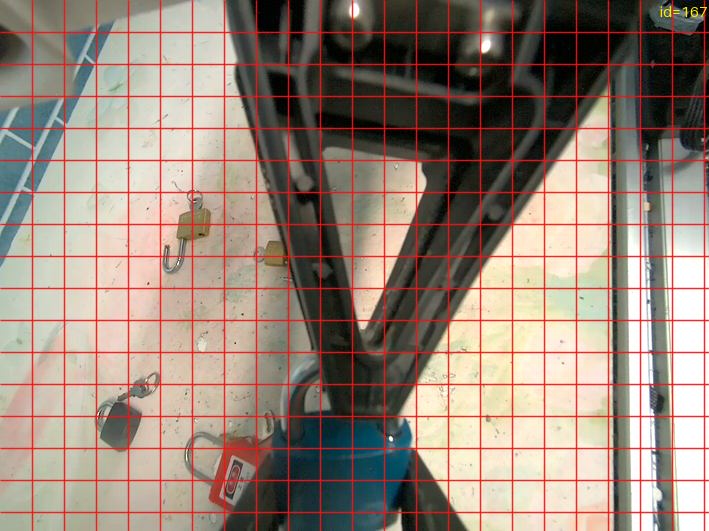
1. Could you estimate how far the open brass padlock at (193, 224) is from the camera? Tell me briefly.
Around 0.308 m.
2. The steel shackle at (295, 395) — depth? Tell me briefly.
About 0.070 m.
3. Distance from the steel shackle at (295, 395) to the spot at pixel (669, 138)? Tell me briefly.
Straight line: 0.290 m.
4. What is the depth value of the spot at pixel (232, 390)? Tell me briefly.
I'd say 0.242 m.
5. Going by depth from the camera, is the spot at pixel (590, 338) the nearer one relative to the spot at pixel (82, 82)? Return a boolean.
true
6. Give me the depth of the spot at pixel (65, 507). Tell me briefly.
Depth: 0.249 m.
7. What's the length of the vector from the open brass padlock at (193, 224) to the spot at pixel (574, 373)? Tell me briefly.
Looks like 0.344 m.
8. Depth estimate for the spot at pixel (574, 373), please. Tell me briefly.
Depth: 0.185 m.
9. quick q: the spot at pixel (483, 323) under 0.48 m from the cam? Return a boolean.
true
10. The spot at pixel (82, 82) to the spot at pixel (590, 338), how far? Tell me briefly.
They're about 0.781 m apart.
